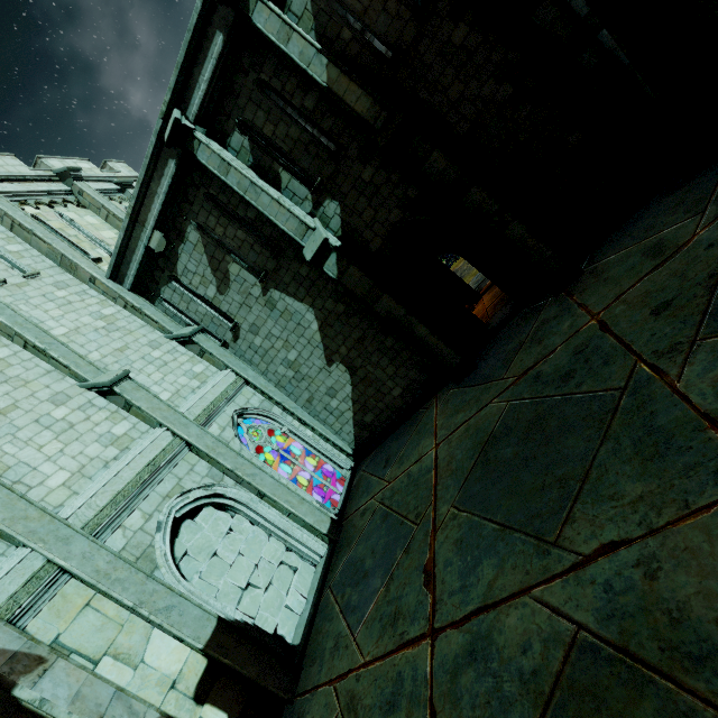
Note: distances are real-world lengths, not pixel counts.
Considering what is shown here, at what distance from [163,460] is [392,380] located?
649 centimetres

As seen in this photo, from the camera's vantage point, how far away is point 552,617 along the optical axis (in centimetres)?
381

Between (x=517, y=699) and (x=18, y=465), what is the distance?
913 cm

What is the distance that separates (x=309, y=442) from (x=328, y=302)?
4.78m

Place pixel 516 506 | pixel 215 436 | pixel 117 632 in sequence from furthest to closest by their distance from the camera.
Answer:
pixel 215 436 > pixel 117 632 > pixel 516 506

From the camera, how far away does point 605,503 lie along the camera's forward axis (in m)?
4.13

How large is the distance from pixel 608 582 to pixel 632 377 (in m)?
2.75

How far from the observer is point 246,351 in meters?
12.2

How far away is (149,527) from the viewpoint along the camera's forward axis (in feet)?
24.9

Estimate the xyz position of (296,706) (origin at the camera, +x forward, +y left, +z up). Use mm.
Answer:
(6551, 1136, -6336)

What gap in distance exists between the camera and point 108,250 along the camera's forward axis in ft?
44.3

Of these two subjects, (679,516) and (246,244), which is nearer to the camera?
(679,516)

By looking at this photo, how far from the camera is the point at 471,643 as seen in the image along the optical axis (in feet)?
14.5

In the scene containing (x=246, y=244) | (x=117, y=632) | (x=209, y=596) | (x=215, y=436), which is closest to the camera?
(x=117, y=632)

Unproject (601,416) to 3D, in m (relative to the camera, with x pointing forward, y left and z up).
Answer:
(4.97, -3.36, -0.80)

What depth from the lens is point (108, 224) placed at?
47.4 feet

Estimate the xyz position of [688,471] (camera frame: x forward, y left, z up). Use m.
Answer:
(3.62, -3.32, -1.14)

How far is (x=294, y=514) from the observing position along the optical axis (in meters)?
9.51

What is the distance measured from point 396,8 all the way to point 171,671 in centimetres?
1356

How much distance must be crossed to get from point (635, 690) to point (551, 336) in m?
5.76

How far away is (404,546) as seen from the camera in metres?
6.95

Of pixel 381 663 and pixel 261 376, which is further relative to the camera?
pixel 261 376
